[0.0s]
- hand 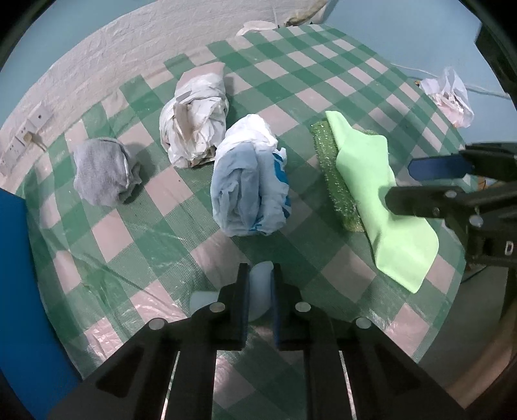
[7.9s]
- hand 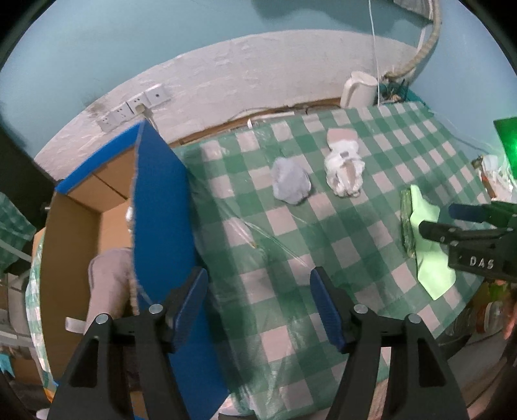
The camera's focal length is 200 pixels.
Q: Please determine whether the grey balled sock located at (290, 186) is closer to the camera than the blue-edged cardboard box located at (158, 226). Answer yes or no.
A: No.
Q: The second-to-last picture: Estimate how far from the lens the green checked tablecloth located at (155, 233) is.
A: Close to 13 centimeters.
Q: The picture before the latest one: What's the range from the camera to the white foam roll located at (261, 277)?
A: It's roughly 11 centimeters from the lens.
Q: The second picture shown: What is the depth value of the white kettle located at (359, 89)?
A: It's roughly 59 centimeters from the lens.
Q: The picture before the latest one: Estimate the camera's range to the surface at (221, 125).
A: Looks like 13 centimeters.
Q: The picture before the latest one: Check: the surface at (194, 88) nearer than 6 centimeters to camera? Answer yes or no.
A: No.
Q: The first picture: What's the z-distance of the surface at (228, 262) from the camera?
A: Depth: 13 centimeters.
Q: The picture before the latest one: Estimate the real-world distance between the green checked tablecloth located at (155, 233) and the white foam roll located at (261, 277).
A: Somewhere around 8 centimeters.
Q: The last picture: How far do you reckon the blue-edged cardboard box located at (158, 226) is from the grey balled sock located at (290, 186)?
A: 15 centimeters
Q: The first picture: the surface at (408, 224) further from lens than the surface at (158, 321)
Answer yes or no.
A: Yes.
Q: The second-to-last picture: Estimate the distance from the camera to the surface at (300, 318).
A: Estimated at 7 centimeters.
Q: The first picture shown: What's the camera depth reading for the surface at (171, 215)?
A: Maybe 14 centimeters.
